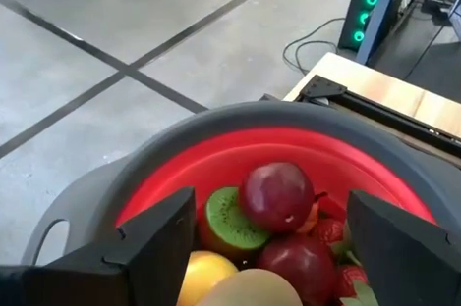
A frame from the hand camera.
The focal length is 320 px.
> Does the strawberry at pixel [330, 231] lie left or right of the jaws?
Easy: right.
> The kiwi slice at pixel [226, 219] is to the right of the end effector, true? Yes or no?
No.
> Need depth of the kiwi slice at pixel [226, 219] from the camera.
That's 20.1 centimetres.
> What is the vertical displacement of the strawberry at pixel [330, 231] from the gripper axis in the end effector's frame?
Roughly 6.0 centimetres down.
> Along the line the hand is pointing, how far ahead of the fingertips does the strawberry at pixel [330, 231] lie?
7.6 centimetres forward.
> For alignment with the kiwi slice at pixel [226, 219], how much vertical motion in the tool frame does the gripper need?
Move 5.2 centimetres down.
